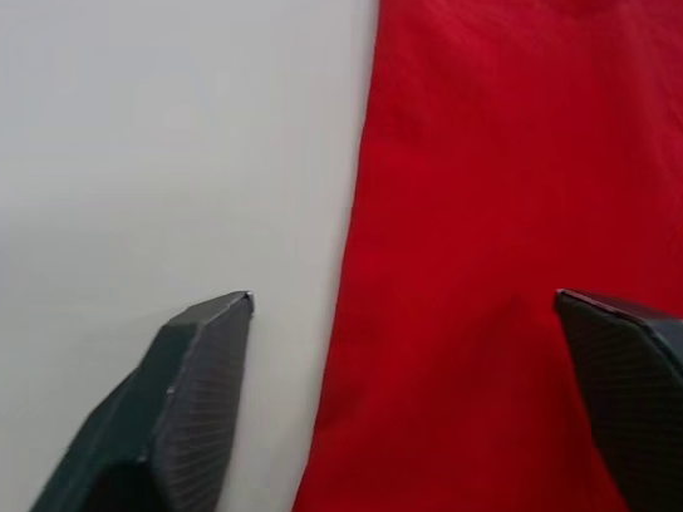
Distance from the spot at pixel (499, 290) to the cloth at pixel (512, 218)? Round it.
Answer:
2 centimetres
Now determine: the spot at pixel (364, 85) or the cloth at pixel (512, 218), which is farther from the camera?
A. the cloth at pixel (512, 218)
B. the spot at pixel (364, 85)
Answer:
B
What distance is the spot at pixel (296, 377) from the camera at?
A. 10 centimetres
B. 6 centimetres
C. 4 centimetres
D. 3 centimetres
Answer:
A
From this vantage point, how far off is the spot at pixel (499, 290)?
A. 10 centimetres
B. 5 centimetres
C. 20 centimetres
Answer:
A
